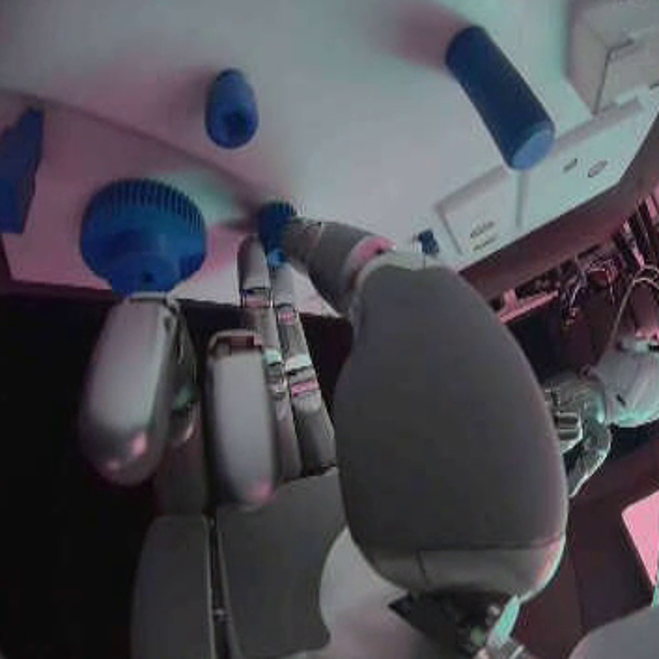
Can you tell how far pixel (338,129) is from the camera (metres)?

0.077 metres.

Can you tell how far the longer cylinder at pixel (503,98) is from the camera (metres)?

0.044 metres.

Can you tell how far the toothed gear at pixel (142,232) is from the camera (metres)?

0.084 metres.

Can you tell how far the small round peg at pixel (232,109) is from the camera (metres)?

0.046 metres.

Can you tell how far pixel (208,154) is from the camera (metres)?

0.069 metres.

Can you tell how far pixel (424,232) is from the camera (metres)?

0.177 metres.

